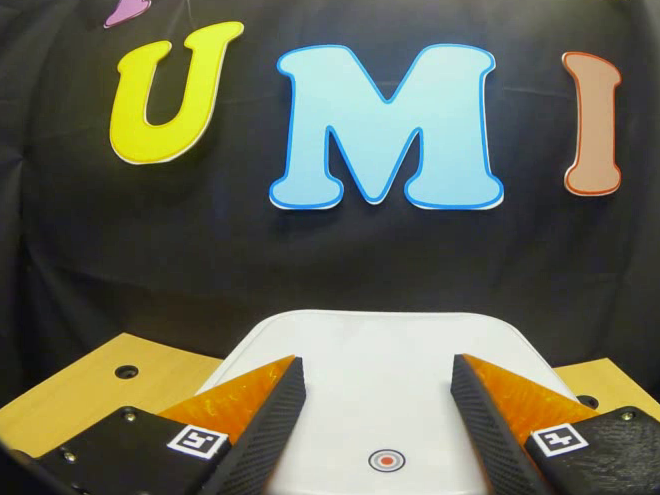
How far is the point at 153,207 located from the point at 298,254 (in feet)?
0.957

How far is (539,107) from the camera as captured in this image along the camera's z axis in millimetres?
367

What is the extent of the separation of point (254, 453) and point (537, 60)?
1.978 ft

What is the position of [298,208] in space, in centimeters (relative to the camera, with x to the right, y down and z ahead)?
(-4.6, -6.3, 45.5)

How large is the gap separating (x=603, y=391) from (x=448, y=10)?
83.2cm

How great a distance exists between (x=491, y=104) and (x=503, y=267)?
0.291 m

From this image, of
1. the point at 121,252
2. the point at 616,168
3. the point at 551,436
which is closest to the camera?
the point at 551,436

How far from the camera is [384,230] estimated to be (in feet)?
1.481

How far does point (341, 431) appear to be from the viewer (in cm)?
12.5

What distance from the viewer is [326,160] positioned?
1.417ft

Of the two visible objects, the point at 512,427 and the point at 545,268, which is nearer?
the point at 512,427

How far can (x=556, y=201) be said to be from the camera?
0.411 meters

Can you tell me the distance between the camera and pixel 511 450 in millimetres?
64

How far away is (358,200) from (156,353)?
57.6cm

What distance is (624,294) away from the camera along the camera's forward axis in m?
0.432

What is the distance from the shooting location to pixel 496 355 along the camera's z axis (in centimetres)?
18.4

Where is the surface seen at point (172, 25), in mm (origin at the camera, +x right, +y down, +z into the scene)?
(-350, -489, 433)

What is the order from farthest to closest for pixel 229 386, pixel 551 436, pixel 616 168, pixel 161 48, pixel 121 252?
1. pixel 121 252
2. pixel 161 48
3. pixel 616 168
4. pixel 229 386
5. pixel 551 436

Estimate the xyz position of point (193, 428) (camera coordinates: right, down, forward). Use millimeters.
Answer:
(-44, 63, 76)

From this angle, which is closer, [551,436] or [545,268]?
[551,436]

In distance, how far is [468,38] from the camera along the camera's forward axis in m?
0.359

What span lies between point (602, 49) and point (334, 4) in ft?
1.655
